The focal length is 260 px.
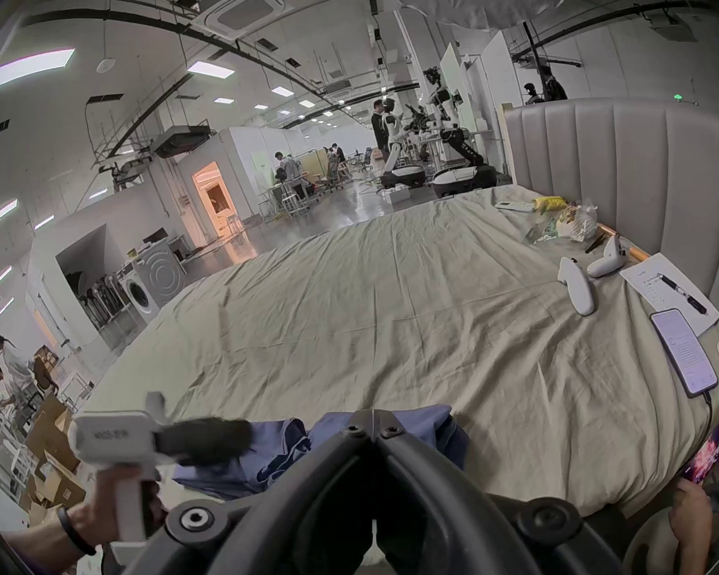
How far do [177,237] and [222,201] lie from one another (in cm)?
173.6

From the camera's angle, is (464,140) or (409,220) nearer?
(409,220)

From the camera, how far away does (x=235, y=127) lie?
588.9 cm

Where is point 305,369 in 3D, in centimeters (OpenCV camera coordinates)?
(-9.4, 14.1, 42.4)

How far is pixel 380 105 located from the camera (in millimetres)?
3481

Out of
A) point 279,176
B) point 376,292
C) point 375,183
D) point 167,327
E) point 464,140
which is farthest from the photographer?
point 279,176

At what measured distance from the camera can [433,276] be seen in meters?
0.54

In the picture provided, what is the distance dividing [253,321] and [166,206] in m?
8.07

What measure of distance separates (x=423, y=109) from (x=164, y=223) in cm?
760.8

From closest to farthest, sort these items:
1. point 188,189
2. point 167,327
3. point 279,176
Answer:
point 167,327, point 279,176, point 188,189

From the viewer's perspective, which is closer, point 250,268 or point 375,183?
point 250,268

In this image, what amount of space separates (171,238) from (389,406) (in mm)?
8478

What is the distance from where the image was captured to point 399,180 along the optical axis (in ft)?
12.27

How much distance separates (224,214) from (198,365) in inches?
300.92

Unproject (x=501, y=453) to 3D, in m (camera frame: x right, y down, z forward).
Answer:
(0.151, 0.175, 0.206)

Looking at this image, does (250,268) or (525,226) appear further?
(250,268)

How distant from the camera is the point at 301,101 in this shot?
6.16m

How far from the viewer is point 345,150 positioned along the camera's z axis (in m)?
6.53

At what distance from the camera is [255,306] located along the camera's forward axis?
0.72m

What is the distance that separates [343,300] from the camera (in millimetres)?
581

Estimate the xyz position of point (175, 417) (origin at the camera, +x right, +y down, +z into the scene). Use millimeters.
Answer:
(-391, 263, 402)

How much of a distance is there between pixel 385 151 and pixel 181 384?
436.5 centimetres

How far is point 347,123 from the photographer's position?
626.2cm
